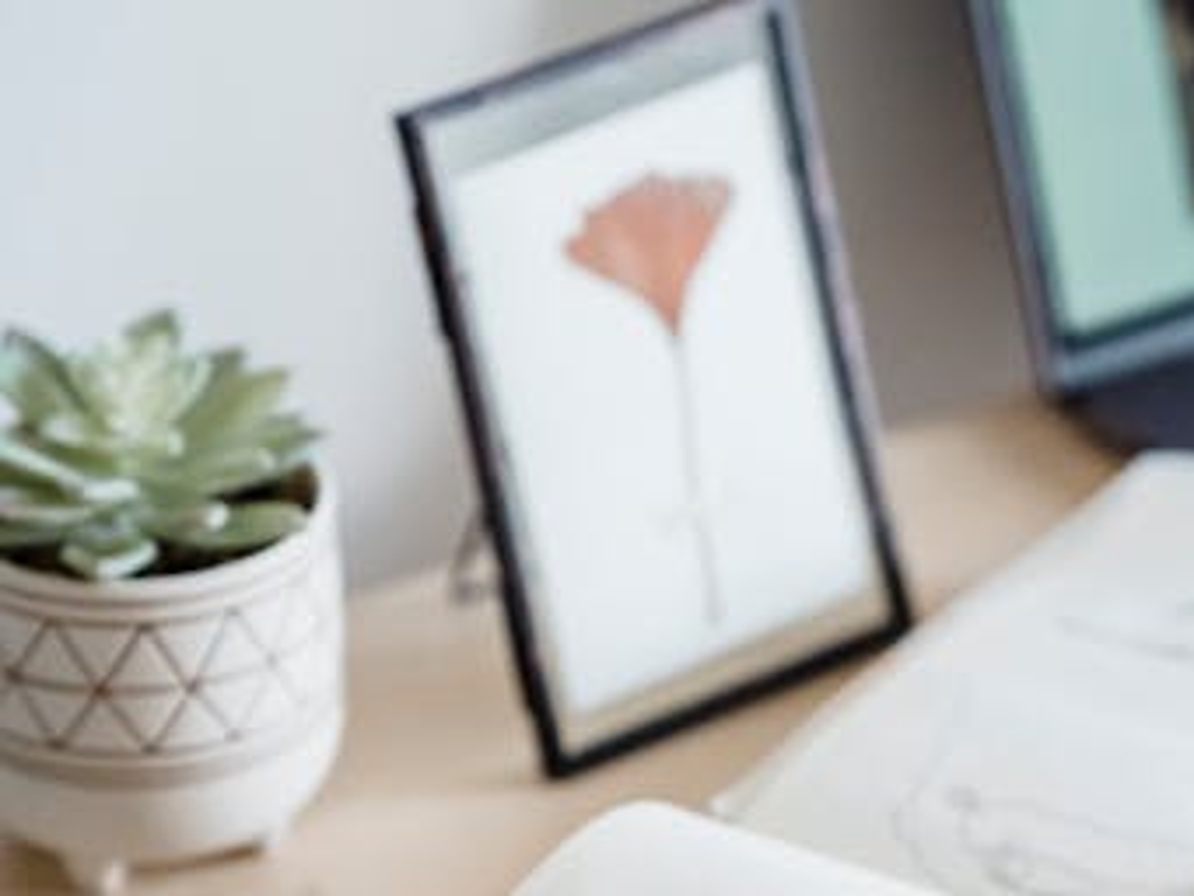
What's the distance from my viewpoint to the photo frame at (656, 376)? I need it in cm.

Approx. 139.2 centimeters.

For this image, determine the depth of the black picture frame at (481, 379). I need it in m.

Approx. 1.360 meters.

